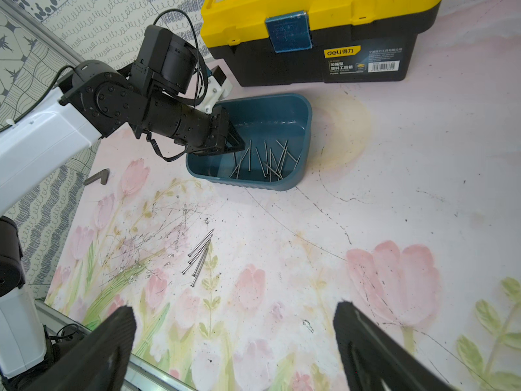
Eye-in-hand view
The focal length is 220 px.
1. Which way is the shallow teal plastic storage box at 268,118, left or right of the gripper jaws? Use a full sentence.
To reach the shallow teal plastic storage box at 268,118, the hand has to go right.
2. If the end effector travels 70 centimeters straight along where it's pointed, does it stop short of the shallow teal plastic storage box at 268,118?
No.
